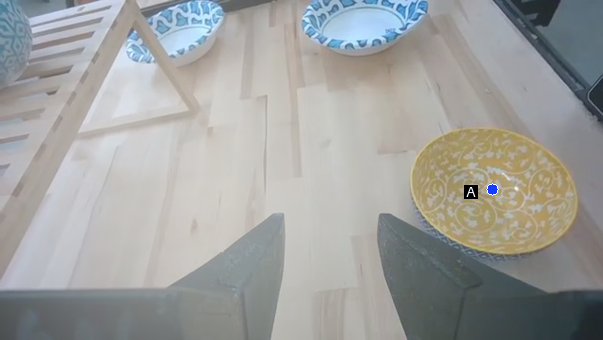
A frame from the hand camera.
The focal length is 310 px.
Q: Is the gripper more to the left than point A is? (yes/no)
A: yes
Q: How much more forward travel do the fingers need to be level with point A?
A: 6.7 inches
